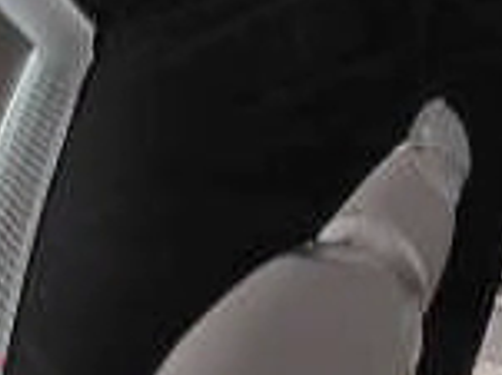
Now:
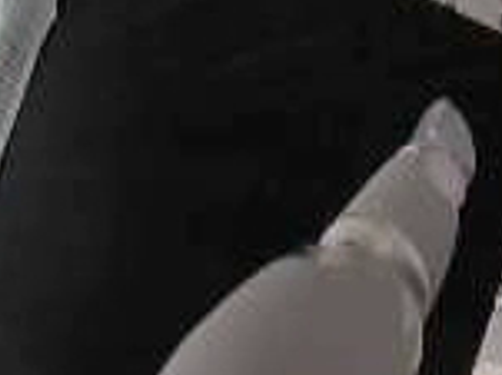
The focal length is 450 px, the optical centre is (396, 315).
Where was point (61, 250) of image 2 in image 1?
[108, 294]
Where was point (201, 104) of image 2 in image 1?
[246, 146]
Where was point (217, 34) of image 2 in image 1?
[259, 74]
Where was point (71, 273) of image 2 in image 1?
[119, 318]
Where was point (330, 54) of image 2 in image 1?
[376, 92]
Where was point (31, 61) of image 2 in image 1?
[71, 104]
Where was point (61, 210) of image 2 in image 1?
[106, 254]
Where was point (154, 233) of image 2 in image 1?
[205, 278]
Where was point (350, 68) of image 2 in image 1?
[398, 105]
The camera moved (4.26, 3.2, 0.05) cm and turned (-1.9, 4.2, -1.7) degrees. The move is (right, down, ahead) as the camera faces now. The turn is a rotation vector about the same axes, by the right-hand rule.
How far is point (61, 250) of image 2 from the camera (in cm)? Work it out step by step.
Same point in image 1: (108, 294)
Lens distortion: too large to triangulate
Estimated depth ≈ 90.4 cm
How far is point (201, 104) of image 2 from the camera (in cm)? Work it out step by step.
Same point in image 1: (246, 146)
Lens distortion: too large to triangulate
Estimated depth ≈ 91.5 cm
